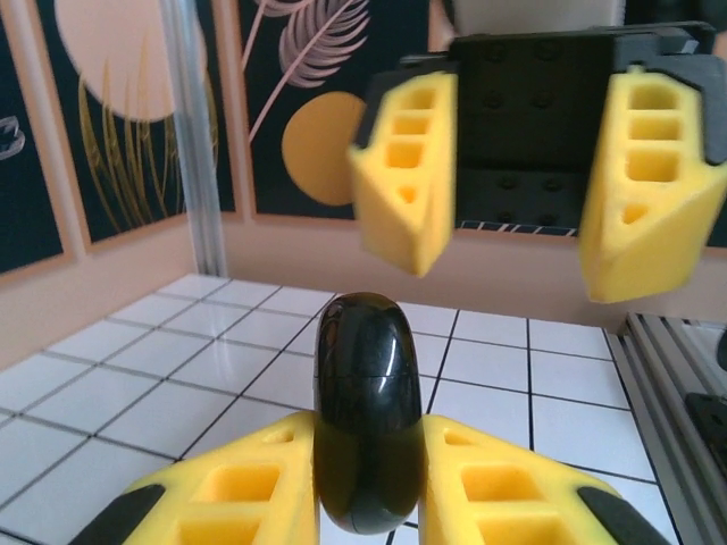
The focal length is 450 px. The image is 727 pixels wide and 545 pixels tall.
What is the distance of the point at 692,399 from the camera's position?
0.46m

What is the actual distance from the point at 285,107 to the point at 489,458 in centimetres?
75.0

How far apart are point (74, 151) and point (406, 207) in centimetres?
64.5

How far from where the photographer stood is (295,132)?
749 millimetres

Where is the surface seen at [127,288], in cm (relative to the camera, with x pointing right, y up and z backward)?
(-37.0, -2.2, -70.7)

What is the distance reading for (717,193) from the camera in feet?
0.32

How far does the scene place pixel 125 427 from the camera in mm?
441

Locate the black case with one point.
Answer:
[367, 426]

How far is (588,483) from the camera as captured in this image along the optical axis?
0.208ft

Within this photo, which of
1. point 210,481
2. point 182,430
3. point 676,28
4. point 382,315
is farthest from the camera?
point 182,430

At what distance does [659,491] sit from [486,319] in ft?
1.05

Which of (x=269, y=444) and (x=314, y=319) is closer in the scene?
(x=269, y=444)

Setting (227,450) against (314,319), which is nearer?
(227,450)

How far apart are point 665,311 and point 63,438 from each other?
0.78 m

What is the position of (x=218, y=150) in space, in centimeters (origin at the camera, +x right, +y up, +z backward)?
(-25.6, 22.4, -80.4)

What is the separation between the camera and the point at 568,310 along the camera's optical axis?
0.70 meters

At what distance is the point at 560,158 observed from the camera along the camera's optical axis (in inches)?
6.26

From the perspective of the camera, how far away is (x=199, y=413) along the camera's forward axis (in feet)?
1.51
